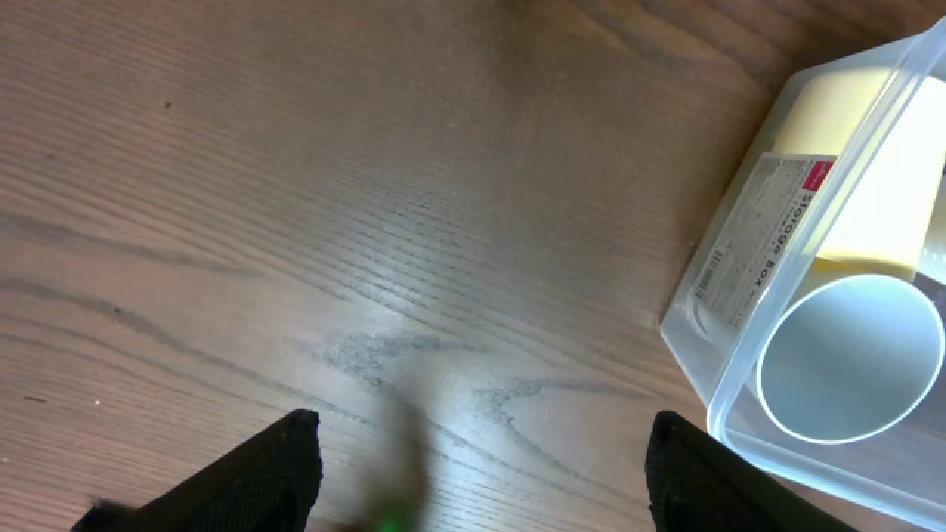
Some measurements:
How far left/right must the TCP travel to sit in line with the printed label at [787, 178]? Give it in mm.
right by 137 millimetres
How far above or below the gripper's pointing line is the printed label in the wrist camera image? Give it in mm.
up by 15 millimetres
how far do the fingers have to go forward to get to the printed label
Give it in mm.
about 135 millimetres
